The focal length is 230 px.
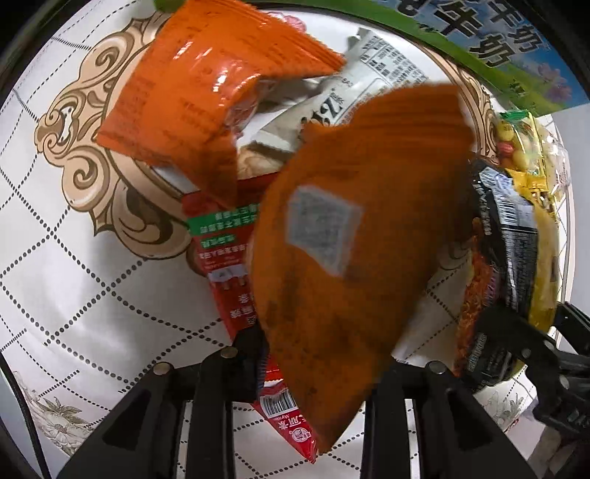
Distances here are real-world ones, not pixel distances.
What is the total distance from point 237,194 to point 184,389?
0.084 m

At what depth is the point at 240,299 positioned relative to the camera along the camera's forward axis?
0.362 feet

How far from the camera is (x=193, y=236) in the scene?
9.9 centimetres

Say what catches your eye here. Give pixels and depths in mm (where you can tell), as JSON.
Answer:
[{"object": "orange packet", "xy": [353, 235]}, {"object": "red stick pack", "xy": [236, 272], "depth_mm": 107}, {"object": "table", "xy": [74, 279]}]

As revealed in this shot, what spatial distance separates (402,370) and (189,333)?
0.110 metres

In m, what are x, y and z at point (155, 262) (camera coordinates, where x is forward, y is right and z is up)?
(0.099, -0.072, -0.008)

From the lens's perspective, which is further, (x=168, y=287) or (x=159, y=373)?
(x=168, y=287)

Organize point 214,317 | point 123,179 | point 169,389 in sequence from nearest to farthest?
1. point 169,389
2. point 123,179
3. point 214,317

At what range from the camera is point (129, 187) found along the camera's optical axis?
3.54 inches

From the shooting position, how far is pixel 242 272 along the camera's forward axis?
108 millimetres

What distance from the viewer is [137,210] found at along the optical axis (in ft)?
0.306

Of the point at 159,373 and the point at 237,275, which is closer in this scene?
the point at 159,373

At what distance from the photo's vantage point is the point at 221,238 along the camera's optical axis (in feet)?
0.337

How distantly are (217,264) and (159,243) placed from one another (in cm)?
3.3

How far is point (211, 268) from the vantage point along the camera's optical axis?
10.4 centimetres

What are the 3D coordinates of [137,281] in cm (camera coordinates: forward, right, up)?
(9.6, -8.3, -1.8)

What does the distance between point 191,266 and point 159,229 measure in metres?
0.025

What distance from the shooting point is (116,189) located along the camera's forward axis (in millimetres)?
87
